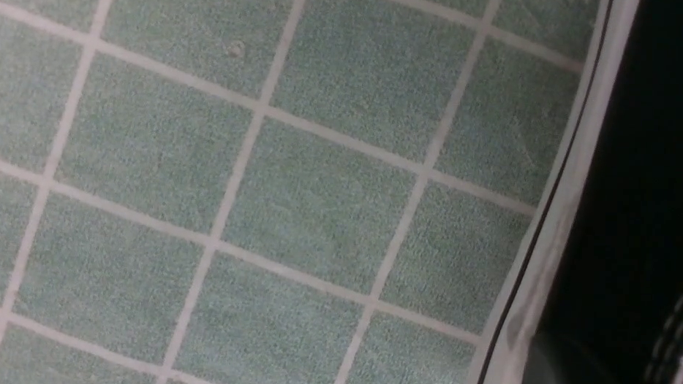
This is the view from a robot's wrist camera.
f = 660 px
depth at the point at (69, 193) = 0.184 metres.
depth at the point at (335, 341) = 0.188 metres.
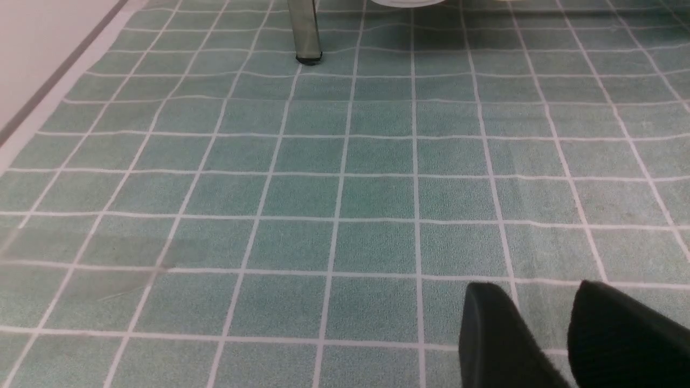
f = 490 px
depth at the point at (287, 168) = 0.291 metres.
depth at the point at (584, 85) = 0.342 metres.
